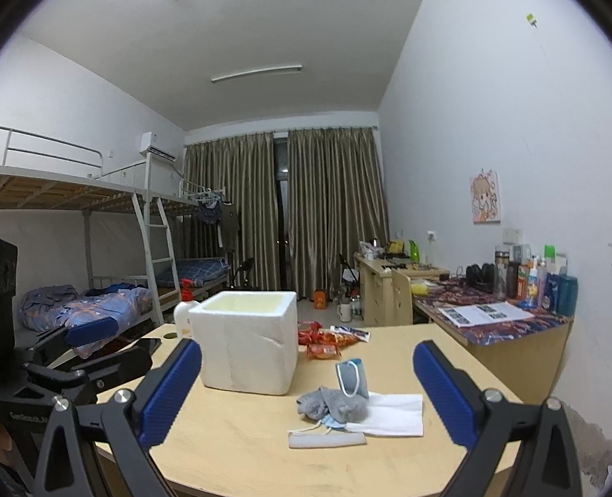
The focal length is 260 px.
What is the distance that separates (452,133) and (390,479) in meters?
1.98

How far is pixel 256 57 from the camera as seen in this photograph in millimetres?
2332

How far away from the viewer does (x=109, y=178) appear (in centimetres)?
227.7

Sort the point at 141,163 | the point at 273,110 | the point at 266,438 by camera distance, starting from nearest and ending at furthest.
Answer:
the point at 266,438 → the point at 141,163 → the point at 273,110

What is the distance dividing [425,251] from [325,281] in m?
1.87

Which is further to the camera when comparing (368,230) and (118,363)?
(368,230)

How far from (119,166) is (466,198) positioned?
12.000ft

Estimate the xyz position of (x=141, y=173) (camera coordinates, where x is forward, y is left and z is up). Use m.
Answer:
(2.933, 2.289, 1.101)

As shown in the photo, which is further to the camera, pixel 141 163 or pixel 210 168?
pixel 210 168

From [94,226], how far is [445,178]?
3462 mm

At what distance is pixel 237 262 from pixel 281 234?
0.84 m

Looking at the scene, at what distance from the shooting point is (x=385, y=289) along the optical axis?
5.855ft

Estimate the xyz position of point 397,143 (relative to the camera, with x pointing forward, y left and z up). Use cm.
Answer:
(293.2, -115.9, 136.0)

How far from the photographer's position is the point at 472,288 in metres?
1.12

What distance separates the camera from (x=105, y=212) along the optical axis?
228.6cm

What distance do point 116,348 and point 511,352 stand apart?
236.5 cm

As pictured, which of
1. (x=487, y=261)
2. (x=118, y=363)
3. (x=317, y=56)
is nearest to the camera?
(x=118, y=363)

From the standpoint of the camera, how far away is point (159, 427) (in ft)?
0.19

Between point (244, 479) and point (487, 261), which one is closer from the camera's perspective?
point (244, 479)

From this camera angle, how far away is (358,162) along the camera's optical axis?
380.2 centimetres

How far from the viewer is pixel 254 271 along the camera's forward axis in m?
3.97

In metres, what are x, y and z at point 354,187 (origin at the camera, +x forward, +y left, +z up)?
(3.813, -0.735, 0.940)

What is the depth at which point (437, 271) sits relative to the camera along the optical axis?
176.1 cm
